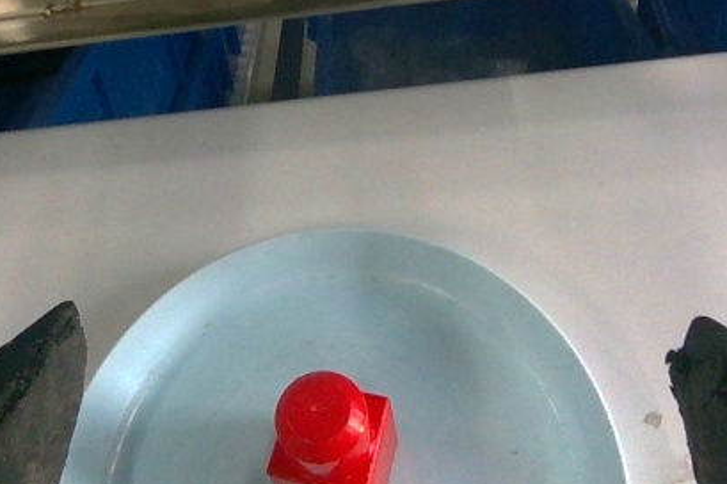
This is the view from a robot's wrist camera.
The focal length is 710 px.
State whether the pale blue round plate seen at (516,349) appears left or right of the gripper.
right
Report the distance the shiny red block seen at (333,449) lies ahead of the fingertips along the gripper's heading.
~1.9 in
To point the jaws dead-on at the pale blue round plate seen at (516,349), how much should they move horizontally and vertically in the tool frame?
right by 2.3 in, down by 4.3 in
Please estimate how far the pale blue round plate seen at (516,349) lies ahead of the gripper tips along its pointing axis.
~4.3 in
